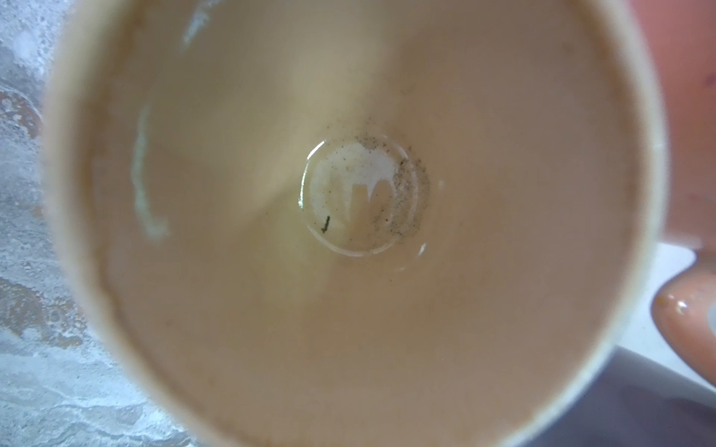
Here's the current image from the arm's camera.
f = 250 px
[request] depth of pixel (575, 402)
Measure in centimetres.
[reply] 9.1 centimetres
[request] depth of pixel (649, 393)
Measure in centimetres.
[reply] 8.3 centimetres
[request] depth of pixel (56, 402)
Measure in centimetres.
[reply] 14.1 centimetres
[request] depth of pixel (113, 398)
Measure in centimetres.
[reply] 14.0 centimetres
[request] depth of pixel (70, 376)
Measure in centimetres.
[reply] 13.9 centimetres
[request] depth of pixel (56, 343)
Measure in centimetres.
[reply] 13.7 centimetres
